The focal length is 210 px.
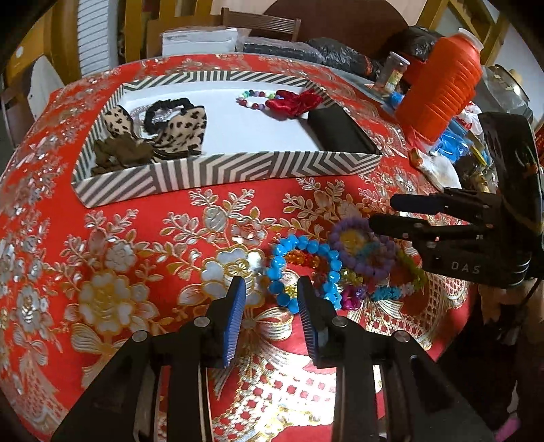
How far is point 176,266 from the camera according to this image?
0.463 ft

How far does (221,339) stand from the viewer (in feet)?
0.23

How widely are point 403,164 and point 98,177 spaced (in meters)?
0.42

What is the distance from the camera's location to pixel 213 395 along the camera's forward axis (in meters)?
0.10

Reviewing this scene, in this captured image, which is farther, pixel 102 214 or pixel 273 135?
pixel 273 135

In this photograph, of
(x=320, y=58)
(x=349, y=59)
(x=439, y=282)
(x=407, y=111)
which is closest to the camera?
(x=439, y=282)

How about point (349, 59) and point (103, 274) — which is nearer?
point (103, 274)

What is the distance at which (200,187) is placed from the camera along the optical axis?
182 mm

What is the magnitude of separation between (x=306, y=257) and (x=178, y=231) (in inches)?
4.10

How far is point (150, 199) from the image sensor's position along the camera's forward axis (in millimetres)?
163

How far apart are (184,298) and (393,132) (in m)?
0.48

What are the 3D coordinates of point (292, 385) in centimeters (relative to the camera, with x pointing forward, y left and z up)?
(11.5, -1.4, -10.8)

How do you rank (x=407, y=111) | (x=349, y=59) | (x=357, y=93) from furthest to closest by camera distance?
(x=349, y=59) > (x=357, y=93) > (x=407, y=111)

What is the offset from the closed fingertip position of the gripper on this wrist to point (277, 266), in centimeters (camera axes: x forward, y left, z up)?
(1.1, -0.4, 0.9)

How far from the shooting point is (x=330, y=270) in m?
0.15

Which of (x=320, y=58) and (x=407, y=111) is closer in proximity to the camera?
(x=407, y=111)

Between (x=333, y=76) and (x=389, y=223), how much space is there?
0.59 m

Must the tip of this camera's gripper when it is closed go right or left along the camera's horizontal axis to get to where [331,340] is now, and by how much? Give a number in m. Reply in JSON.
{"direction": "right", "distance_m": 0.022}

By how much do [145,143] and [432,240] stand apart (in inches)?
10.18

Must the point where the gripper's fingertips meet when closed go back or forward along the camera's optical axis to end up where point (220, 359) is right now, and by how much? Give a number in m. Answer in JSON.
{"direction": "back", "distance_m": 0.068}

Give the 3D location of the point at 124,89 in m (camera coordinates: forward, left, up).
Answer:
(0.212, 0.235, 0.221)

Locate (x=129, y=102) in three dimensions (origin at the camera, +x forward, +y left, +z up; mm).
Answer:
(233, 231, 204)

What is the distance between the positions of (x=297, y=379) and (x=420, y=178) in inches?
14.37

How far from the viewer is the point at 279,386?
0.371 ft

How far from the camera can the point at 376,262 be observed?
0.18 meters

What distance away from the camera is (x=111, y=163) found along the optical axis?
5.44 inches

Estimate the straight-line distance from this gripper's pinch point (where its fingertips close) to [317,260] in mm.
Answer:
50
